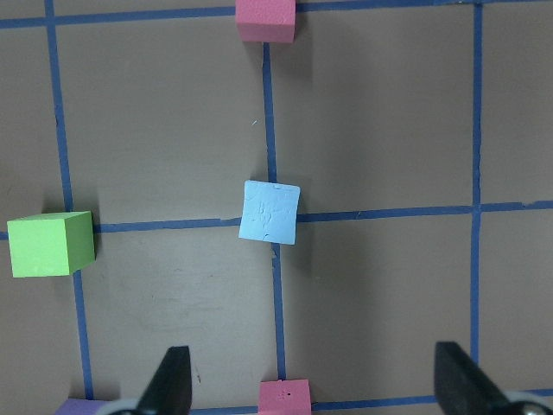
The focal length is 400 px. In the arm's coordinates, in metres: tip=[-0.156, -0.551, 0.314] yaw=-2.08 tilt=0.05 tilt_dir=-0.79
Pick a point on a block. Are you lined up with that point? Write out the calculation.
Block: pixel (50, 244)
Spot straight below the gripper: (287, 241)
Offset right in the picture ≈ -0.245 m
Offset up in the picture ≈ 0.012 m
Picture right, in the arm's axes = (cos(yaw), sin(yaw)) = (cos(-2.08), sin(-2.08)) = (-0.487, -0.873)
Picture up, in the arm's axes = (-sin(yaw), cos(yaw)) = (0.873, -0.487)
Move = offset right * picture right + offset up * picture up = -0.245 * (-0.487, -0.873) + 0.012 * (0.873, -0.487) = (0.130, 0.208) m
New position = tip + move = (-0.156, -0.551) + (0.130, 0.208) = (-0.026, -0.343) m
Distance to move = sqrt(0.130^2 + 0.208^2) = 0.245 m
Lined up (within 0.02 m)? 0.245 >= 0.02, so no
